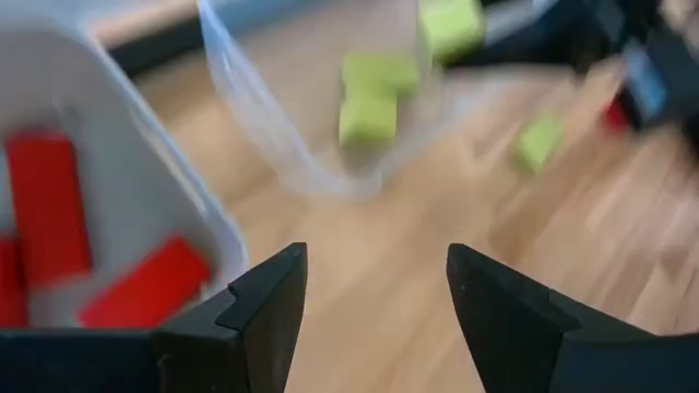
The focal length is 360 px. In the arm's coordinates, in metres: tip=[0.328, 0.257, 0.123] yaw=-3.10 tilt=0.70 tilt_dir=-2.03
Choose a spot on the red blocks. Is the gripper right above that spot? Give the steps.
Red blocks: pixel (49, 207)
Spot straight below the gripper: (291, 276)
Error right in the picture ≈ -0.129 m
Error up in the picture ≈ 0.031 m
Picture right, in the arm's axes = (cos(yaw), sin(yaw)) = (cos(-3.10), sin(-3.10)) = (-0.999, -0.042)
Picture up, in the arm's axes = (-sin(yaw), cos(yaw)) = (0.042, -0.999)
Move = error right × picture right + error up × picture up = -0.129 × (-0.999, -0.042) + 0.031 × (0.042, -0.999) = (0.130, -0.026) m
Goal = tip + move = (0.328, 0.257) + (0.130, -0.026) = (0.458, 0.231) m
Length of the move = √(0.130² + (-0.026)²) = 0.133 m
Lined up (within 0.02 m)? 0.133 ≥ 0.02, so no
